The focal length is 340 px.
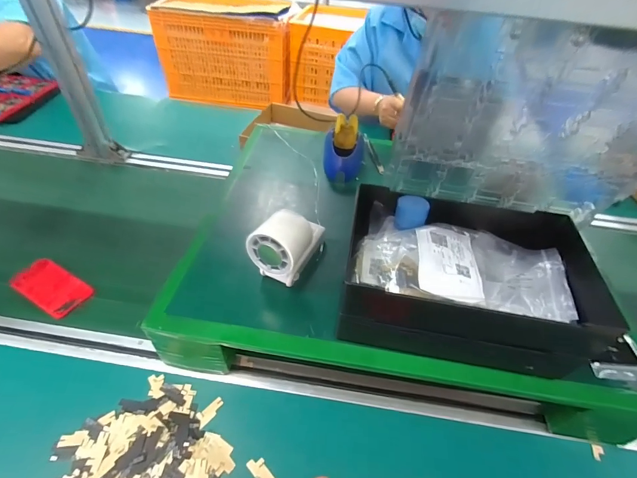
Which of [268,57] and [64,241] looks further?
[268,57]

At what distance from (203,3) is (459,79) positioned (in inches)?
70.48

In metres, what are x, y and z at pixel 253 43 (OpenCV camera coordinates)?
(-0.306, -0.915, 1.605)

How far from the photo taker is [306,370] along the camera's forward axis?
0.473 meters

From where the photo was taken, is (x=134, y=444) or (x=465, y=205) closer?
(x=134, y=444)

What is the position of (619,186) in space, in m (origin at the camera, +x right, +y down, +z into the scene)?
(0.319, -0.056, 0.363)

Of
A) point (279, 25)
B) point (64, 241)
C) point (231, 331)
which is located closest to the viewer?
point (231, 331)

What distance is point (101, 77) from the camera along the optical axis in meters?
1.172

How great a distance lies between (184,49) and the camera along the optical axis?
5.276 ft

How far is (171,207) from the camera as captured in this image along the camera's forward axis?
0.918 meters

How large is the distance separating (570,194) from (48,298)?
71.2 cm

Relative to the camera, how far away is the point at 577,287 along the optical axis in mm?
380

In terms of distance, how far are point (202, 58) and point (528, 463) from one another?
1.873m

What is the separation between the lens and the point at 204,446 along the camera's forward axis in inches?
15.88

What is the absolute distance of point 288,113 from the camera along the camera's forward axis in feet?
3.109

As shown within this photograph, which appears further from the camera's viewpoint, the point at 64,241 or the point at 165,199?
the point at 165,199

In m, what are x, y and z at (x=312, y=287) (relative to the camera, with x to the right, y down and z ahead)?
(-0.008, 0.063, 0.451)

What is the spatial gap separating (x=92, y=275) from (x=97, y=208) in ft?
0.541

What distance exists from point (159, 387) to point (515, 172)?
0.508 metres

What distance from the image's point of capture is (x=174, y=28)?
1.539 meters

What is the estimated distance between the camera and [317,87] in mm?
1709

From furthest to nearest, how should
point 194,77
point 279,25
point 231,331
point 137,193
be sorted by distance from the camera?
point 194,77 → point 279,25 → point 137,193 → point 231,331

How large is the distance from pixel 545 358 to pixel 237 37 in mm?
1735
